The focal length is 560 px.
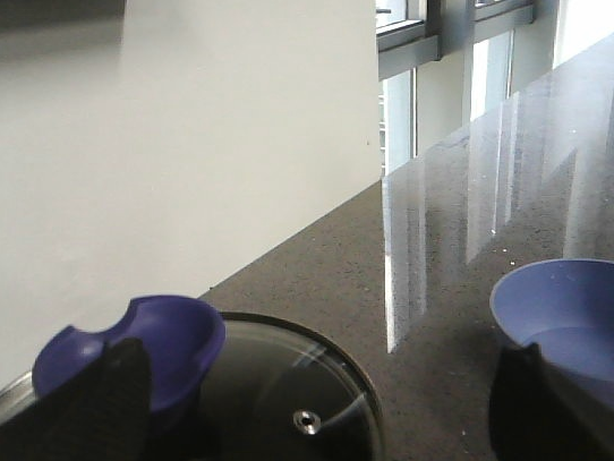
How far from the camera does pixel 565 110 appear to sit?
1.065 metres

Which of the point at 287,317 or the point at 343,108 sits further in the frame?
the point at 343,108

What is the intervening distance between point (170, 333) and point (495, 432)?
0.130 m

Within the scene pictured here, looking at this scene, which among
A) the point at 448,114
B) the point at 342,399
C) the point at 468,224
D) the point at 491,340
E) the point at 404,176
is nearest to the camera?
the point at 342,399

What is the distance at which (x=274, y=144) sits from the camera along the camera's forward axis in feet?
2.061

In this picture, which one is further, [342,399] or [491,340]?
[491,340]

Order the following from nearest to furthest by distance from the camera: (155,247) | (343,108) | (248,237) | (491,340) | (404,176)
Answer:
1. (491,340)
2. (155,247)
3. (248,237)
4. (343,108)
5. (404,176)

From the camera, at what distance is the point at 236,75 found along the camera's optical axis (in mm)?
563

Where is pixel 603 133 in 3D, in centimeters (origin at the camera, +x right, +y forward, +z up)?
(49.5, 92.4, 16.3)

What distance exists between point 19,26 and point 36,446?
399 millimetres

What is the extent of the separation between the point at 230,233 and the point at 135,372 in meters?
0.502

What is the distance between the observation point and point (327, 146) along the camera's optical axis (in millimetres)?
713

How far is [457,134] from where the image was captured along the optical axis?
99.4 cm

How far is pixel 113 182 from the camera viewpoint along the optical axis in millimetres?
474

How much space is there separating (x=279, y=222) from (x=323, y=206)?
0.292 feet

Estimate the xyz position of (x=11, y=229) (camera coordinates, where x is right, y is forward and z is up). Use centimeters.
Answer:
(-21.4, 41.6, 0.1)

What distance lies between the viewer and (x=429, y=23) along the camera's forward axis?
5.336ft

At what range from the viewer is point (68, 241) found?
1.481ft

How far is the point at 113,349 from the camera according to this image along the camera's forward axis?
0.346 ft

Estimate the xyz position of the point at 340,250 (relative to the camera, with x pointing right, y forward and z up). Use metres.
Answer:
(0.039, 0.644, -0.024)

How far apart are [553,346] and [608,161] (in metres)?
0.497

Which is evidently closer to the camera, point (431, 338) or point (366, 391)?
point (366, 391)

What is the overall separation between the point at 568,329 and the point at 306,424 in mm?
308
